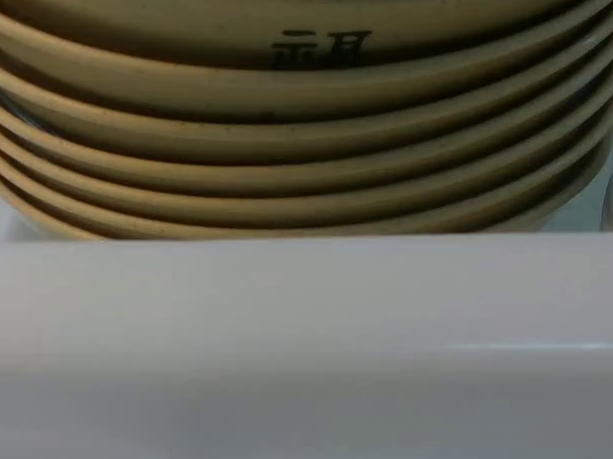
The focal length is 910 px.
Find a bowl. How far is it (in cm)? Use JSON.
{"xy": [137, 12], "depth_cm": 19.2}
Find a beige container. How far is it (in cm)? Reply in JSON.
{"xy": [115, 80], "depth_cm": 20.6}
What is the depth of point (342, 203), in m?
0.21
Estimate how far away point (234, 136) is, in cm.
20.6
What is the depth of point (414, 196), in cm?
21.9
